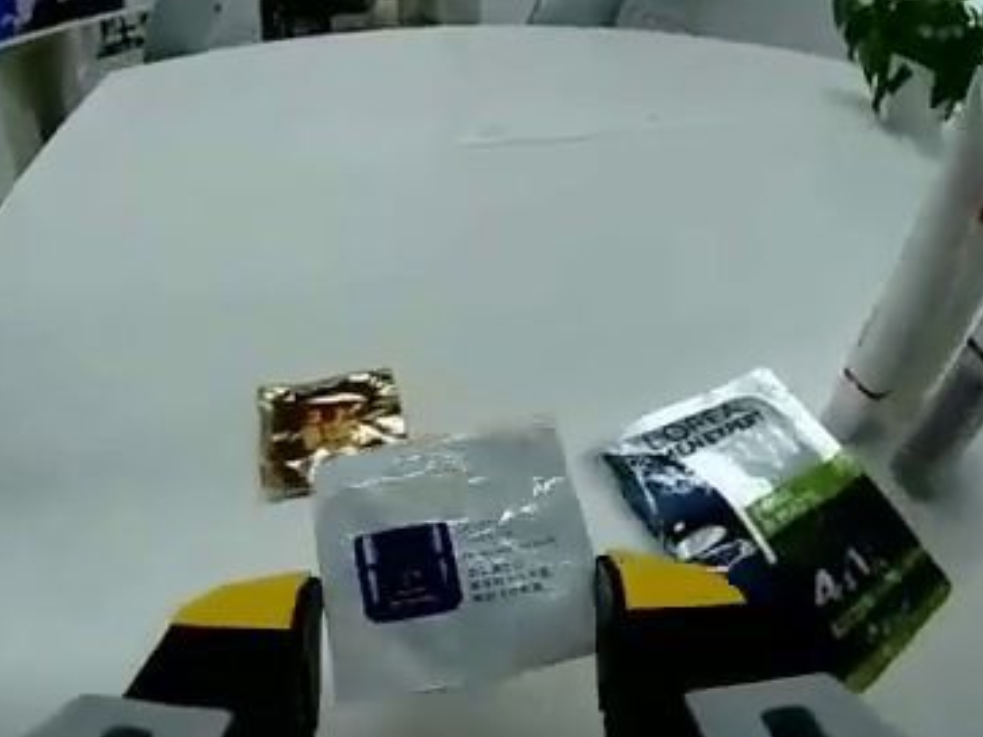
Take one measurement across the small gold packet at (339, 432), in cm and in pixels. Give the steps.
Real size ≈ 6.4 cm
Endpoints: (260, 444), (402, 423)
Size in pixels = √((402 - 260)² + (444 - 423)²) = 144 px
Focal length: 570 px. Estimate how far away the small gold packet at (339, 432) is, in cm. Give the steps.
Depth = focal length · real size / size in pixels = 570 · 6.4 / 144 = 25.3 cm
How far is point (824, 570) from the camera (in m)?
0.172
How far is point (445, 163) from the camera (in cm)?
47.1
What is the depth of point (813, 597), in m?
0.164
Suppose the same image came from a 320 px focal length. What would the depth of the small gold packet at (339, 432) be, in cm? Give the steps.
Depth = focal length · real size / size in pixels = 320 · 6.4 / 144 = 14.2 cm
